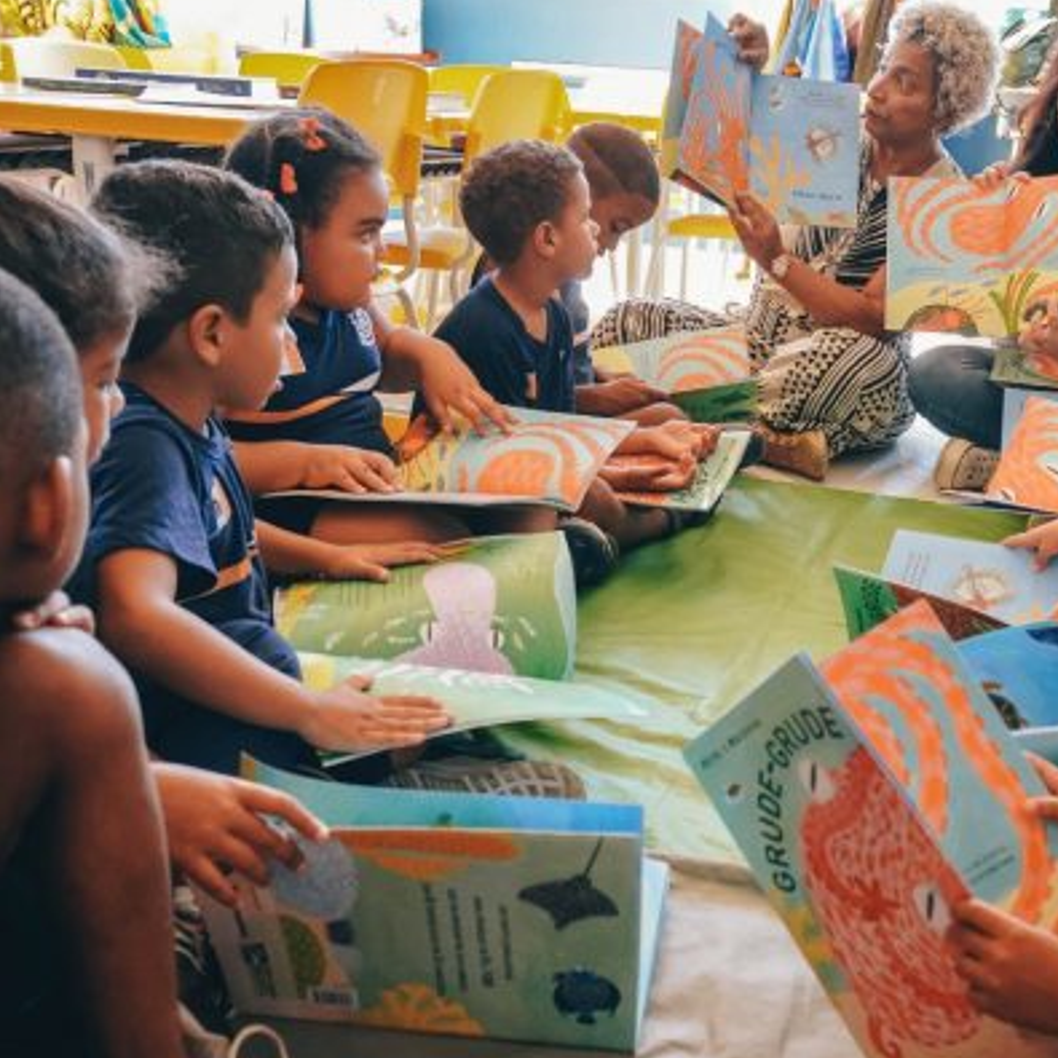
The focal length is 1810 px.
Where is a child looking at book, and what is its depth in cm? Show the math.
Location: (202, 499)
Edges: (170, 162), (234, 767)
Span in the image = sqrt((234 - 170)**2 + (767 - 162)**2) = 608 px
Actual span ~ 55.3 cm
Distance from the camera = focal length * actual span / span in the image = 1810 * 55.3 / 608 = 164.6 cm
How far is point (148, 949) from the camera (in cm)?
131.1
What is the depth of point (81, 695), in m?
1.26
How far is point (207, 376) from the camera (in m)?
1.69
